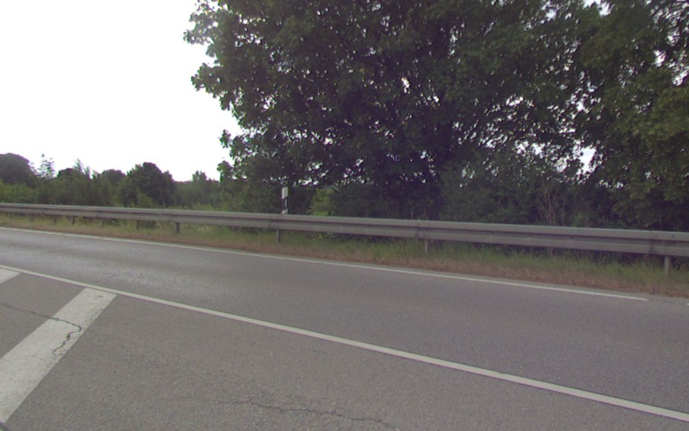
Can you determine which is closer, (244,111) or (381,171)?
(381,171)

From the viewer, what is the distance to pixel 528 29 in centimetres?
1313

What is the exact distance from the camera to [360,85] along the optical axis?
45.0 ft

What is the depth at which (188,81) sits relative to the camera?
55.3ft

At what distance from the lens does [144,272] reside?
1084 centimetres

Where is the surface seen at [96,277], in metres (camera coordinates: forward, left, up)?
(10.35, 3.82, -0.91)

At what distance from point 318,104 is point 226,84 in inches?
120

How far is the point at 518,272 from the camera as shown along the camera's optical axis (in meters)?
9.37

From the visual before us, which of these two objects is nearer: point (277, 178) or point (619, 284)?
point (619, 284)

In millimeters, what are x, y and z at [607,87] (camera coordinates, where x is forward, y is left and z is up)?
(13299, -5621, 2652)

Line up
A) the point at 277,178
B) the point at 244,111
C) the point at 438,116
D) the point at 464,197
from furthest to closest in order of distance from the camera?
the point at 244,111, the point at 277,178, the point at 438,116, the point at 464,197

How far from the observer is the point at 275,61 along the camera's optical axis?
16.0 meters

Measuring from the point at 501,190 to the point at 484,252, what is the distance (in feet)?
4.32

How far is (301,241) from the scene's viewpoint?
1355cm

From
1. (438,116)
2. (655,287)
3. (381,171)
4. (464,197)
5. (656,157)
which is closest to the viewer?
(655,287)

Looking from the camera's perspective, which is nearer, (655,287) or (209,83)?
(655,287)

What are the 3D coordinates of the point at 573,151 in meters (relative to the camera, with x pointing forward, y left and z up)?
(16.92, -6.17, 1.66)

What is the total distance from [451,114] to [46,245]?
33.2 feet

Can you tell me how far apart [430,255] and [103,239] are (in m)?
10.2

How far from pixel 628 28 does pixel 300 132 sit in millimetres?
8057

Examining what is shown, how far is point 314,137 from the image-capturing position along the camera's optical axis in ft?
57.3

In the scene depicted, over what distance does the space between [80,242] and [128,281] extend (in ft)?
25.2

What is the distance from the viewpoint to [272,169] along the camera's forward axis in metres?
17.8
